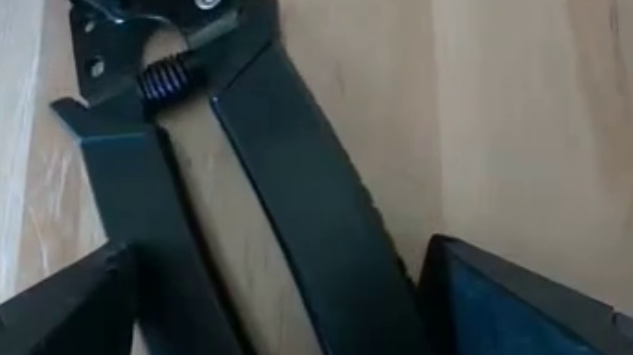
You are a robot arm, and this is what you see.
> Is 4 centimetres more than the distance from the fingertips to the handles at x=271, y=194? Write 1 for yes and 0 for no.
1
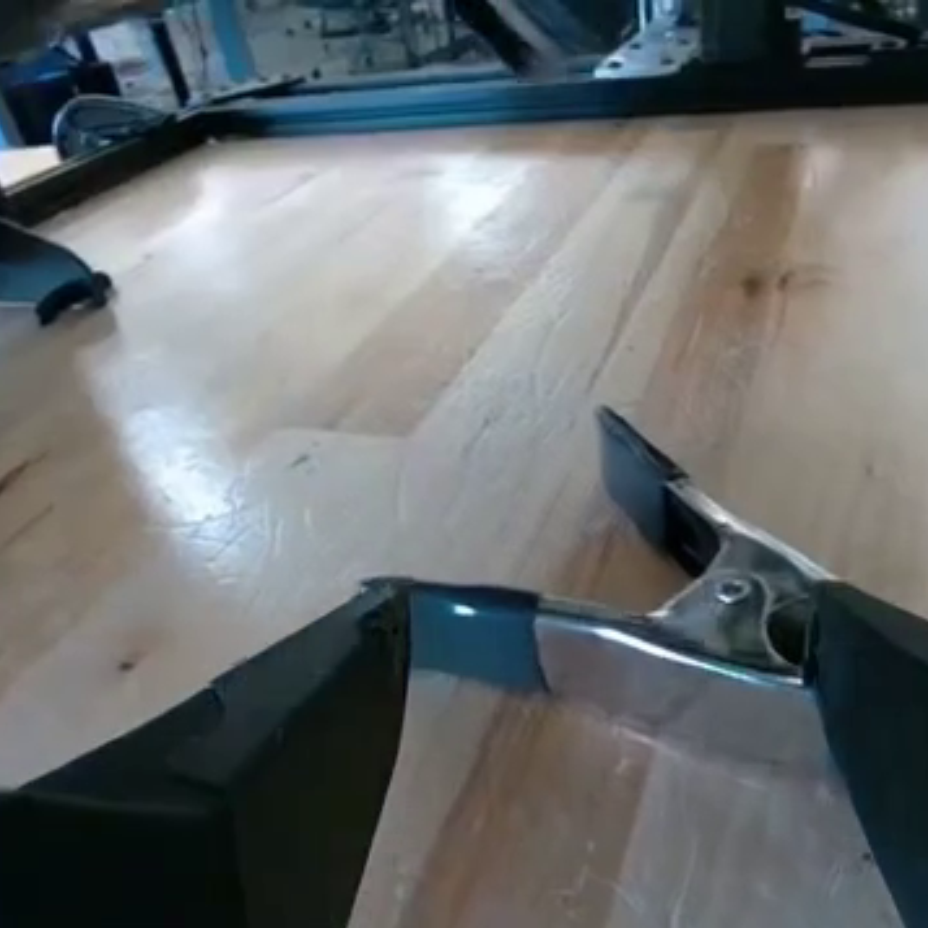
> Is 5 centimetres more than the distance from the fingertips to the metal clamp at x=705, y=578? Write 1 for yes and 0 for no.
1
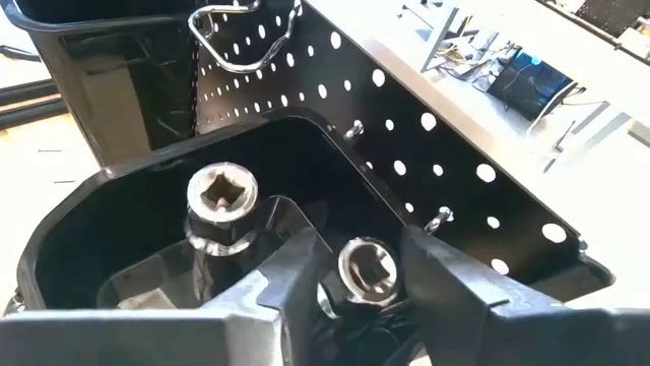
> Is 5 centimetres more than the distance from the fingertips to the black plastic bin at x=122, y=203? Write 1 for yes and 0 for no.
0
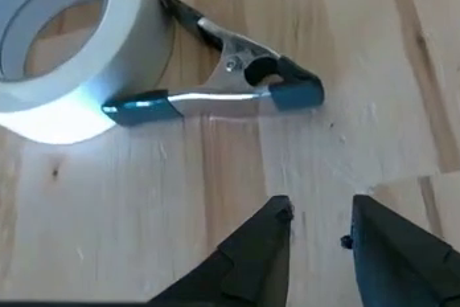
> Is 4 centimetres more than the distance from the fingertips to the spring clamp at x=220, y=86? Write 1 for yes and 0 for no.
0
